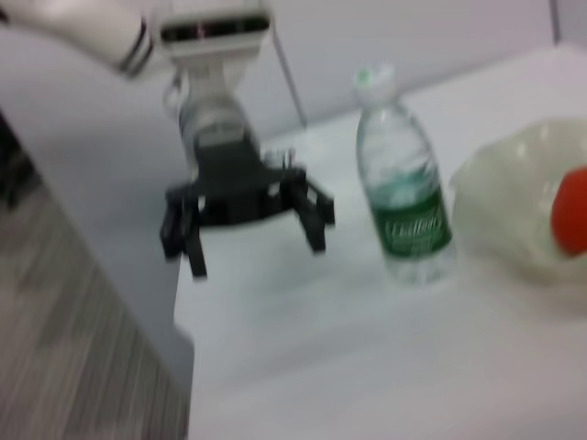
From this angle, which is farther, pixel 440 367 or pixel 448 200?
pixel 448 200

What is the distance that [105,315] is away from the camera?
1.837m

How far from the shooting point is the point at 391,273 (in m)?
0.476

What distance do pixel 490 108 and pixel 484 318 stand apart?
0.400 m

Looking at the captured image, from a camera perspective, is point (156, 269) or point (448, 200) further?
point (156, 269)

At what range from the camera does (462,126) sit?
69.9 cm

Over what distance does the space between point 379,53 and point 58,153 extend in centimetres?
51.6

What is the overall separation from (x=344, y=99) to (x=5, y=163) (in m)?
2.459

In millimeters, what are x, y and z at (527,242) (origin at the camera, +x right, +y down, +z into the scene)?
(185, 17, 454)

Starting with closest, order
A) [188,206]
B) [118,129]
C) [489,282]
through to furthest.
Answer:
[188,206], [489,282], [118,129]

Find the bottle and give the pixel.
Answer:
[403, 197]

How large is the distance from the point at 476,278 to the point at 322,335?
0.131 meters

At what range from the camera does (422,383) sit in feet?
1.212

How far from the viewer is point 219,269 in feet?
1.890

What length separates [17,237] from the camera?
265.0cm

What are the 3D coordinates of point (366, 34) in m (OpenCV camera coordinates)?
(0.100, -0.282, 0.841)

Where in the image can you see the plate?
(513, 206)

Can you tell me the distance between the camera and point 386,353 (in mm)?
403

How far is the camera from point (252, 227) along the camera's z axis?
2.084 feet
